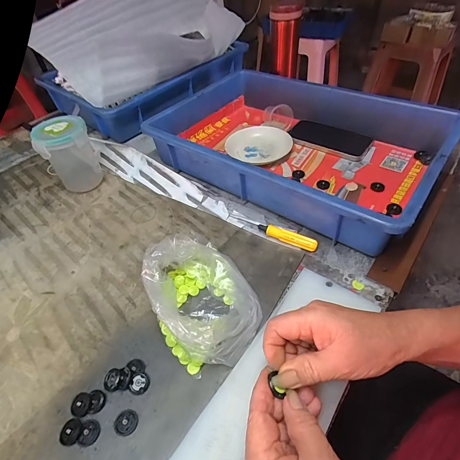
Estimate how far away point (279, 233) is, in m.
0.415
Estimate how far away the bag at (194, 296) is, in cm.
33.5
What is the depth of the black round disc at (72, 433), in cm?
27.2
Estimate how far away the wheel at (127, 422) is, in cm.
27.5
